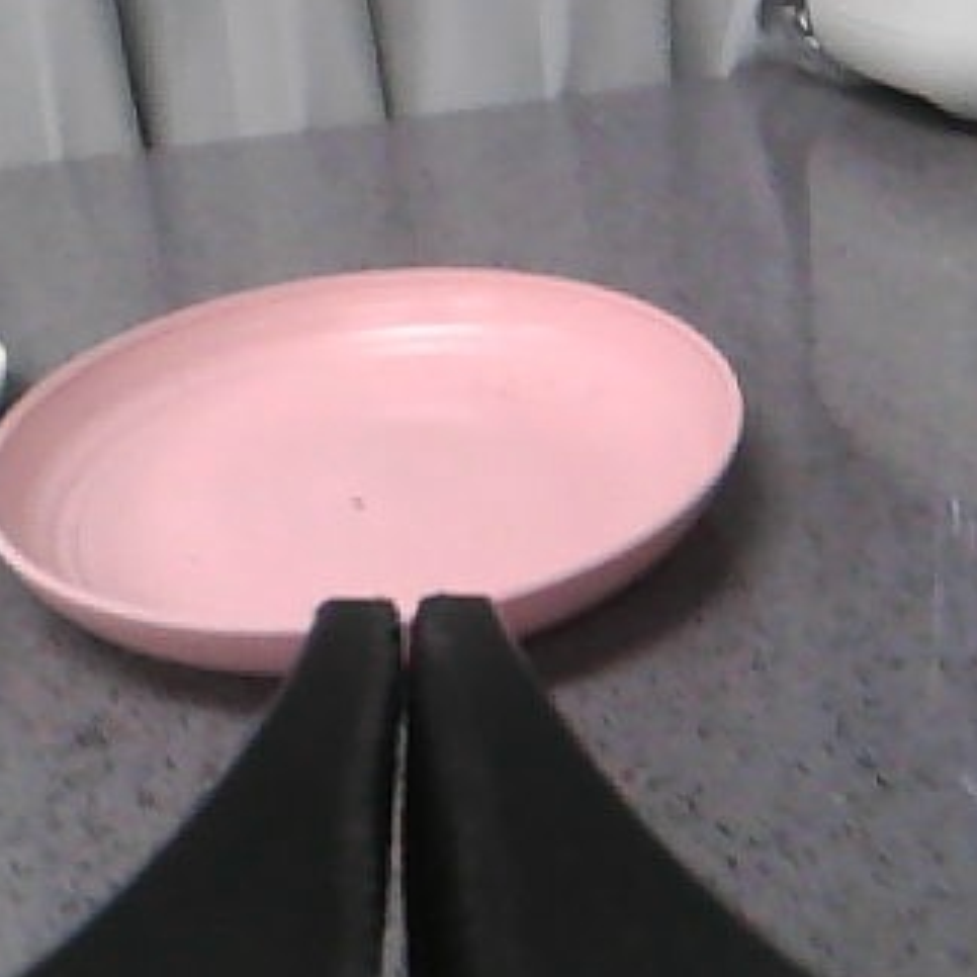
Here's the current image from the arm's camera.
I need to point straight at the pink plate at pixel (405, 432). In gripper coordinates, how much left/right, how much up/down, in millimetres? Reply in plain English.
The alignment correction needed for the pink plate at pixel (405, 432) in the gripper frame is 2 millimetres to the right and 110 millimetres down.
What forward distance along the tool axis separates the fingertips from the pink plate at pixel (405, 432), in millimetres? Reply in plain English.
Projected onto the approach axis, the distance from the fingertips to the pink plate at pixel (405, 432) comes to 291 millimetres.
